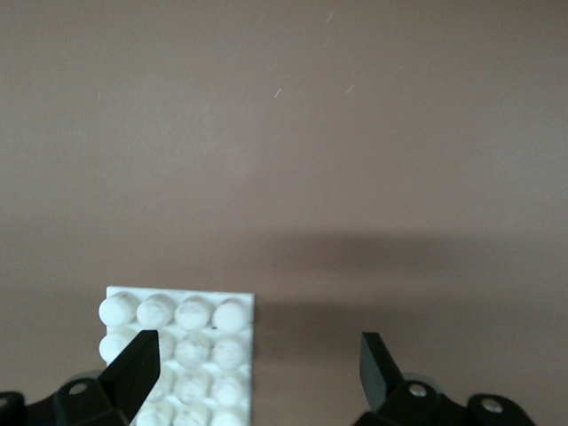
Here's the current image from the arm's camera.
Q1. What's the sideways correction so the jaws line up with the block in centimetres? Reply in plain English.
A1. 6 cm left, roughly.

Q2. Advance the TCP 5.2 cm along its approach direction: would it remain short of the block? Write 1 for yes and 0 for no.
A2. 1

